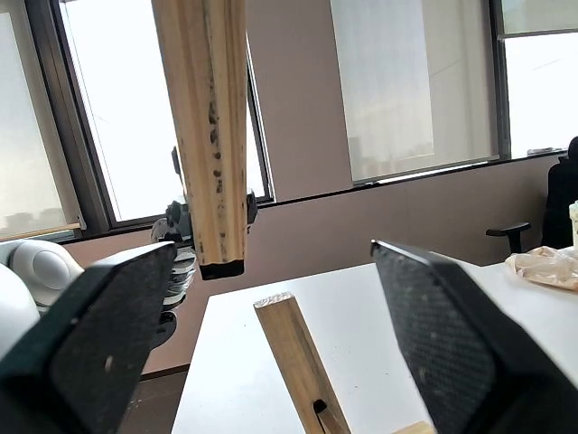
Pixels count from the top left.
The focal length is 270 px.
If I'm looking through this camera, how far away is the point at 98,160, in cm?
~142.0 centimetres
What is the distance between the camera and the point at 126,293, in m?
~0.070 metres
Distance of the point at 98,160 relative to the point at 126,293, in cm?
~167.1 centimetres
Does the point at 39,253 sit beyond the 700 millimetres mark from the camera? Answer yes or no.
no
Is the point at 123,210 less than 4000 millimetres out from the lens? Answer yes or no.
yes
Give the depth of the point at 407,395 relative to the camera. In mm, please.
~374 millimetres
